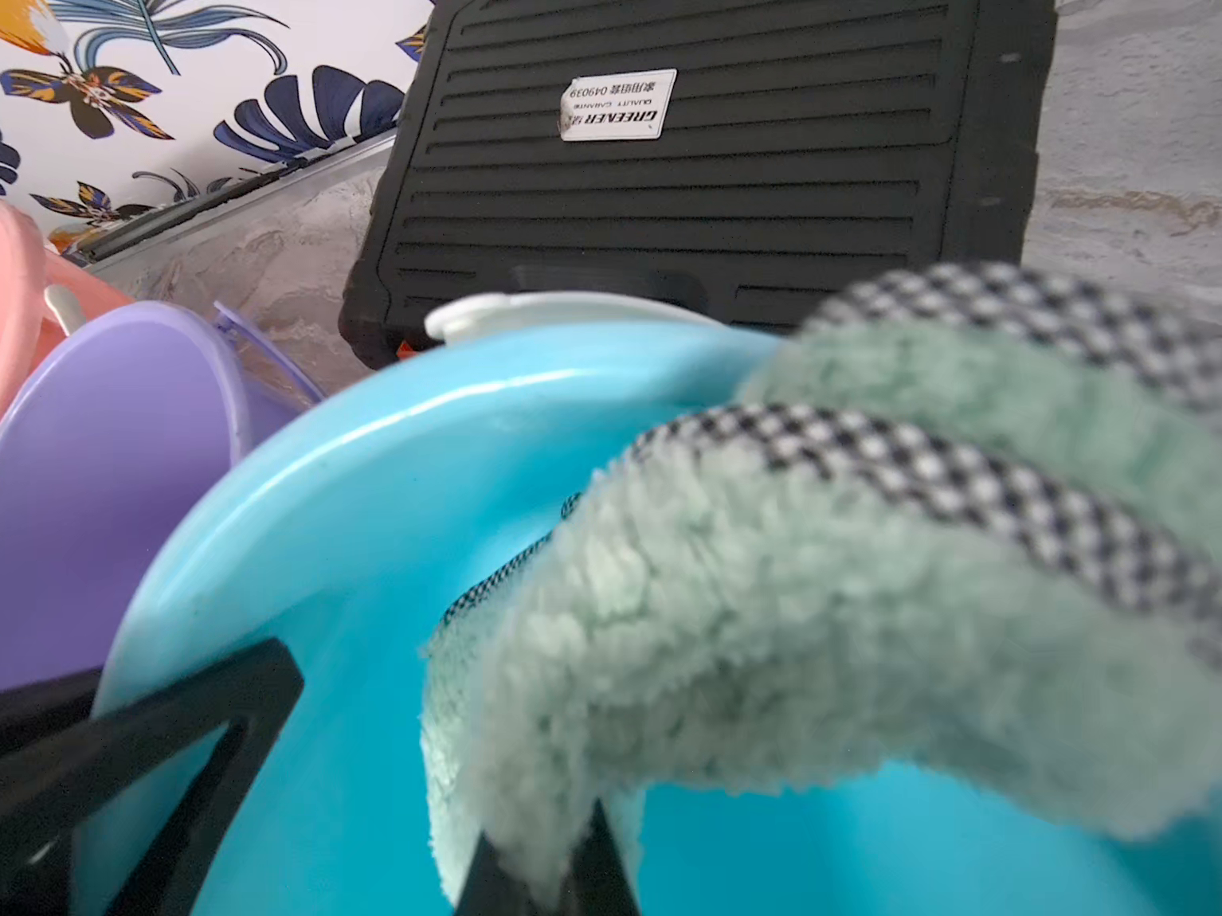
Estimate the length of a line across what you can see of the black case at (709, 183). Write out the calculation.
True size ≈ 35.3 cm
Edges: (380, 183), (1033, 183)
Size in the image = 1033 − 380 = 653 px
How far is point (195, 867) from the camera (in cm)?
10.9
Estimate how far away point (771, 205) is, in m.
0.26
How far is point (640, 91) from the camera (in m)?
0.30
